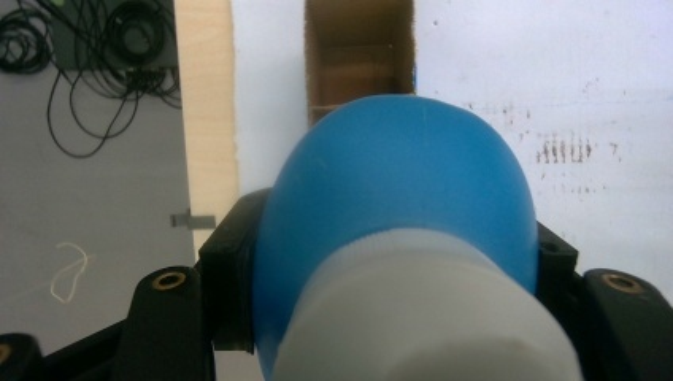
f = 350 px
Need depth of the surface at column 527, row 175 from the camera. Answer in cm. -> Around 47.5cm.
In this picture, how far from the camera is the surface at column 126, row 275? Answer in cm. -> 125.1cm.
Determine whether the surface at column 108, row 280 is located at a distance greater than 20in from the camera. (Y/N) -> Y
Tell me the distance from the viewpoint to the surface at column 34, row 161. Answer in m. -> 1.230m.
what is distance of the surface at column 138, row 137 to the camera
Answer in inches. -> Depth: 46.7in.
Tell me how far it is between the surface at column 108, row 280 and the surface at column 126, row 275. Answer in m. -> roughly 0.073m
